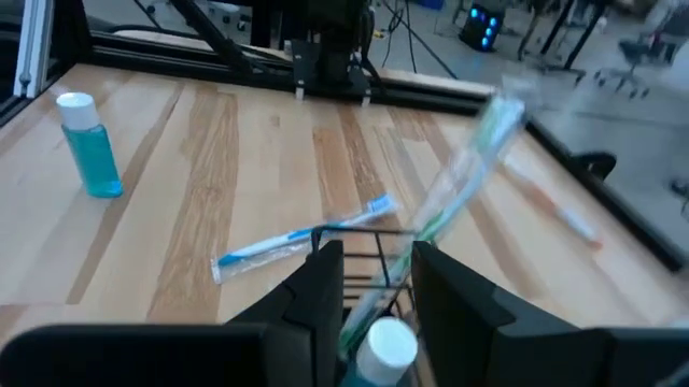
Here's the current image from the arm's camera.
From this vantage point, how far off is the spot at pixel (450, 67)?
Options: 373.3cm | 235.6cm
373.3cm
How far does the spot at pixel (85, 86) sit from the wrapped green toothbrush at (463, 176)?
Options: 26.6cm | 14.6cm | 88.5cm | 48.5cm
48.5cm
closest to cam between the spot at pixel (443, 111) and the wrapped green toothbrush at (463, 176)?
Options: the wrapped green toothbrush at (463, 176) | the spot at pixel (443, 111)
the wrapped green toothbrush at (463, 176)
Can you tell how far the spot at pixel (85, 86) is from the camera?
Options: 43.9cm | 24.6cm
43.9cm
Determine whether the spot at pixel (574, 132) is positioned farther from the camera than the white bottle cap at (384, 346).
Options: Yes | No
Yes
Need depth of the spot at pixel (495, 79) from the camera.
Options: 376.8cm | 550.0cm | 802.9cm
376.8cm
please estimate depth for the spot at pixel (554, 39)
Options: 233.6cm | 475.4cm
475.4cm
